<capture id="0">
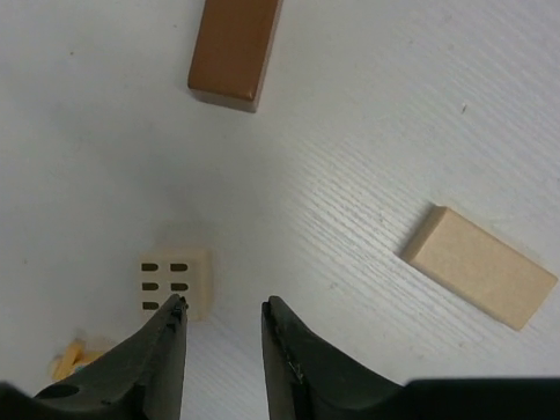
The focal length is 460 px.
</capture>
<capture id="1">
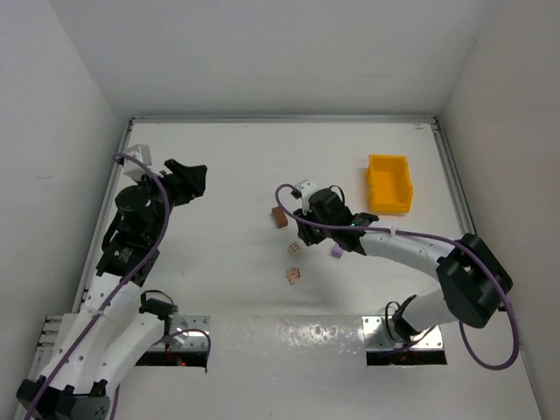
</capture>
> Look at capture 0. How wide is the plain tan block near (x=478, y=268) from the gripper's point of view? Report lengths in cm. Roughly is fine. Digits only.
3
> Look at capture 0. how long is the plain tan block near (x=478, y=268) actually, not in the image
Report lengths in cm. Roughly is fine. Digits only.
6
